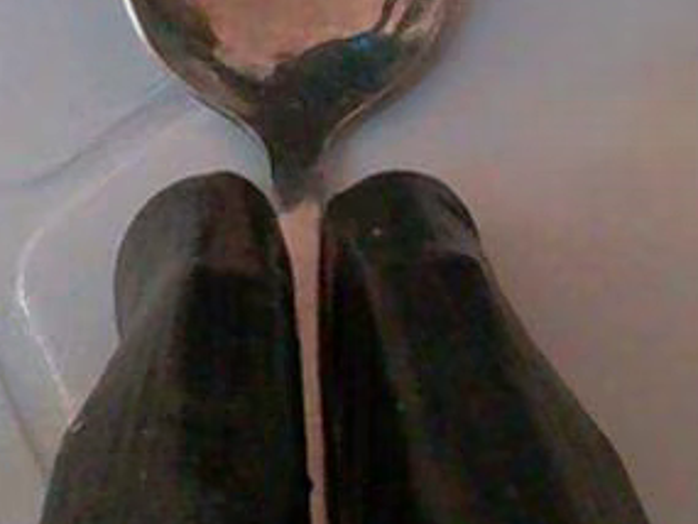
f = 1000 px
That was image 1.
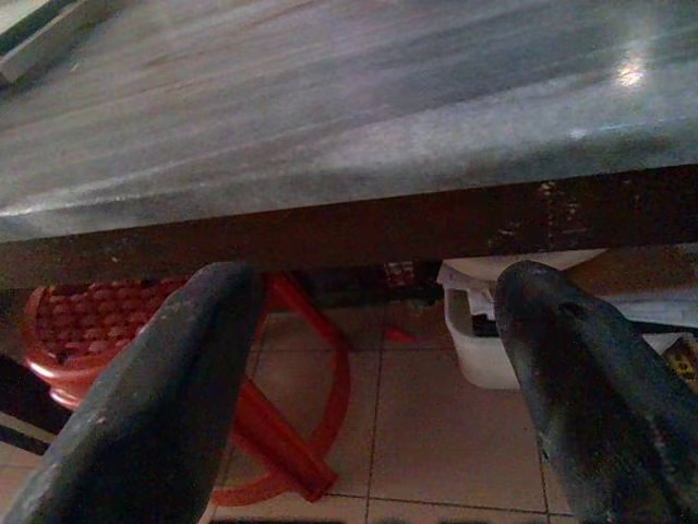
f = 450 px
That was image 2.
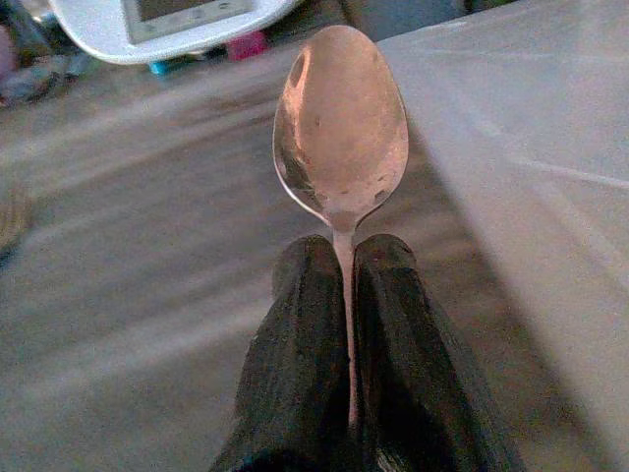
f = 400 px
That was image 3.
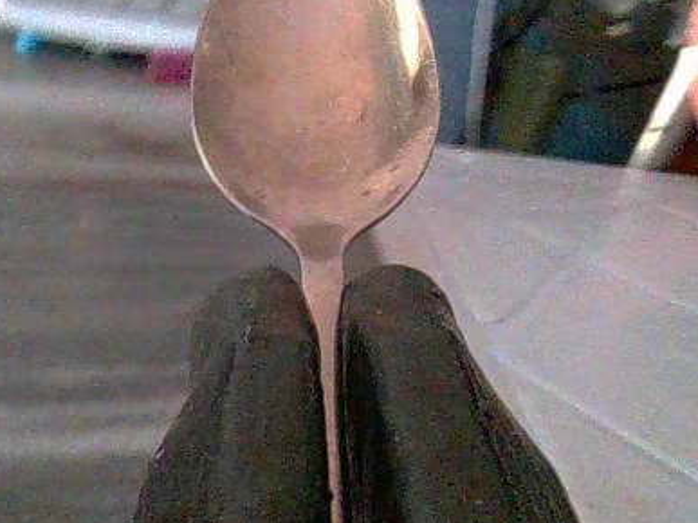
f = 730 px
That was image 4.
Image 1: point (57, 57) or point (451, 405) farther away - Point (57, 57).
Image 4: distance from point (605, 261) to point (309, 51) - 0.251 meters.
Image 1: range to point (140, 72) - 0.117 meters.
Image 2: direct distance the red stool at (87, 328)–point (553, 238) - 0.496 meters.
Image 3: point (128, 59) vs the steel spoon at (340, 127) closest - The steel spoon at (340, 127).
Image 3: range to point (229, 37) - 0.361 meters.
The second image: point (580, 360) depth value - 0.069 meters.
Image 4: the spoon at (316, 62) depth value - 0.120 meters.
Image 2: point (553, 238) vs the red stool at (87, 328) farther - The red stool at (87, 328).
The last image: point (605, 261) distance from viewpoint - 0.339 meters.
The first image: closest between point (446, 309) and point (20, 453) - Point (446, 309).
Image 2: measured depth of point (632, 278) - 0.573 meters.
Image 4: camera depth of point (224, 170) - 0.120 meters.
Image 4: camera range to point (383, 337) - 0.079 meters.
